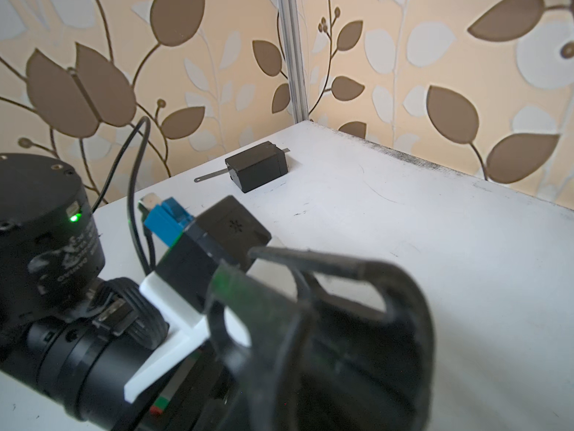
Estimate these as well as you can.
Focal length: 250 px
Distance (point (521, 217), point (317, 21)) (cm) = 54.4
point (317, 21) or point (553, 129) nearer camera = point (553, 129)
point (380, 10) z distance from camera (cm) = 42.9
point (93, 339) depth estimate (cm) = 14.1
